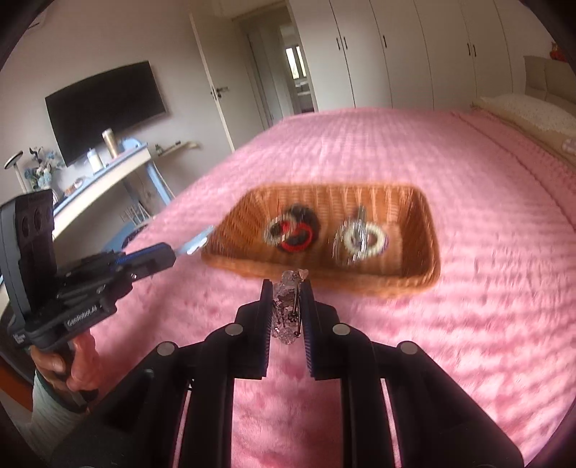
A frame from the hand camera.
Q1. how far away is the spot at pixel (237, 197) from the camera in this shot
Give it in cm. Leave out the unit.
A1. 52.0

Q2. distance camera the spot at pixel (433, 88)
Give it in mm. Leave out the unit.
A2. 1343

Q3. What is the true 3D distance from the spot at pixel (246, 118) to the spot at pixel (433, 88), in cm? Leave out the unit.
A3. 214.0

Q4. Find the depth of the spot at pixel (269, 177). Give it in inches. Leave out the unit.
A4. 22.4

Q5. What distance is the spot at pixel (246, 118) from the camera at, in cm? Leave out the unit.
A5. 245.0

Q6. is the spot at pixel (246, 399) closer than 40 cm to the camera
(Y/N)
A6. Y

